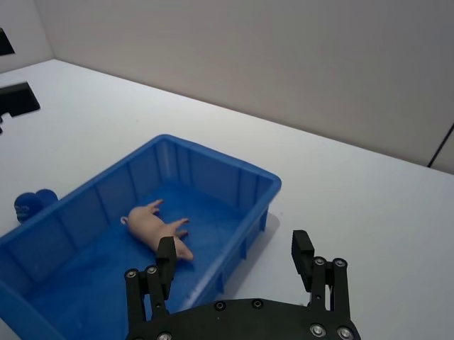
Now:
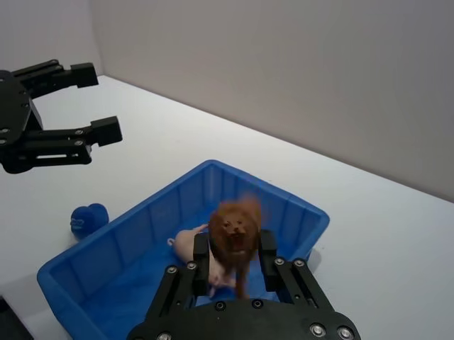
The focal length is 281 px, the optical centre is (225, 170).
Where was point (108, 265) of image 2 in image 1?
[57, 249]
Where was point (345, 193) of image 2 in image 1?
[304, 160]
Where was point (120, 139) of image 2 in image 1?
[38, 108]
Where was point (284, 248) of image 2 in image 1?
[240, 216]
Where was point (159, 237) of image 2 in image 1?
[113, 217]
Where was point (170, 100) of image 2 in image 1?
[127, 80]
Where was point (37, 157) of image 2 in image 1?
out of view
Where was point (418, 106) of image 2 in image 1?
[369, 67]
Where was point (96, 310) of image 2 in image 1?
[47, 296]
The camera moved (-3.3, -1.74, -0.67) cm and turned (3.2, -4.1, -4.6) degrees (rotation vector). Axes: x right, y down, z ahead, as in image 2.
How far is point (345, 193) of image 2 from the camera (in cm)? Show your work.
Match in image 1: (304, 160)
Lens distortion: small
Corrected for the turn = (304, 160) rotated by (-3.2, 4.1, 4.6) degrees = (326, 183)
Shift in x = 326 - 345 = -19 px
Pixels from centre = 326 - 225 = 101 px
Depth = (focal length · move right - pixels from centre · move ahead) / shift = (281 · (-3.3) - 101 · (-0.67)) / (-19) = (-927.3 - (-67.67)) / (-19) = -859.63 / (-19) = 45.2 cm
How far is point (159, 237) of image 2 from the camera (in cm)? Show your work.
Match in image 1: (113, 217)
Lens distortion: small
Corrected for the turn = (113, 217) rotated by (-3.2, 4.1, 4.6) degrees = (131, 224)
Shift in x = 131 - 159 = -28 px
Pixels from centre = 131 - 225 = -94 px
Depth = (focal length · move right - pixels from centre · move ahead) / shift = (281 · (-3.3) - (-94) · (-0.67)) / (-28) = (-927.3 - 62.98) / (-28) = -990.28 / (-28) = 35.4 cm
